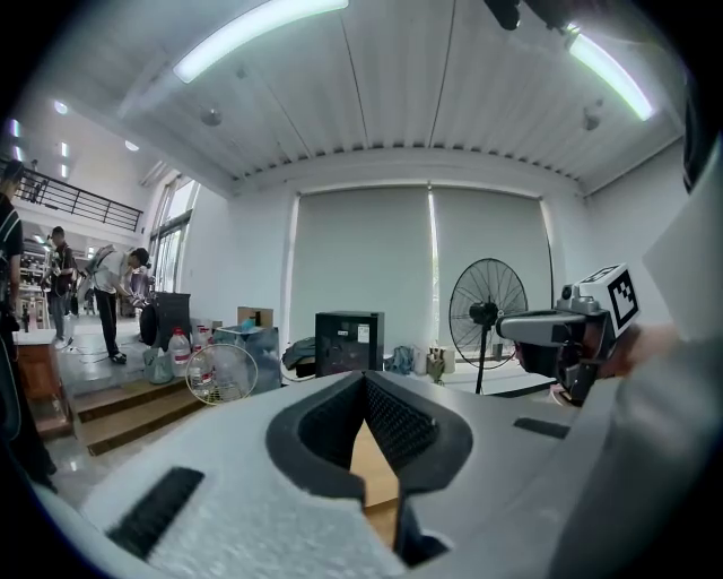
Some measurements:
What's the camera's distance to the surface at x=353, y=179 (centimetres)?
191.3 centimetres
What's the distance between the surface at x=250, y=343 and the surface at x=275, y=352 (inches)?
16.6 inches
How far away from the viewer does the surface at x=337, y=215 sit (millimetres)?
2082 millimetres
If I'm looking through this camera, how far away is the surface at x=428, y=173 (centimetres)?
176.9 centimetres
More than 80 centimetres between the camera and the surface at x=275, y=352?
Yes
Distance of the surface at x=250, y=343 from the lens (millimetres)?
1375 millimetres
